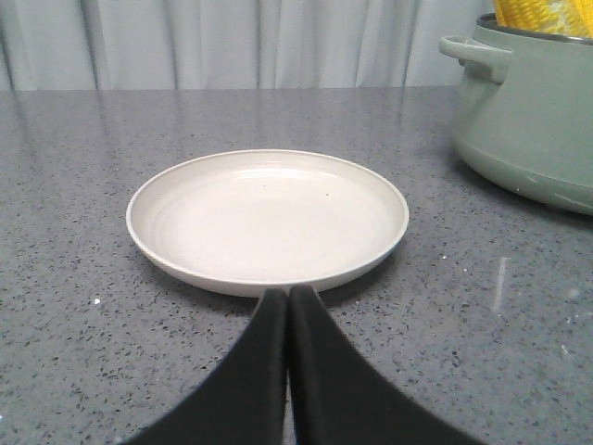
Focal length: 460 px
Work out how far the spot at (34,18) is from the camera's viewpoint. No need to be exact. Estimated at 66 centimetres.
How far from the camera would you say the spot at (273,355) is? No need to be exact. The camera is 8 centimetres from the spot at (273,355).
Give the depth of the spot at (309,197) relative to the camera. No need to be exact. Somewhere near 38 centimetres.
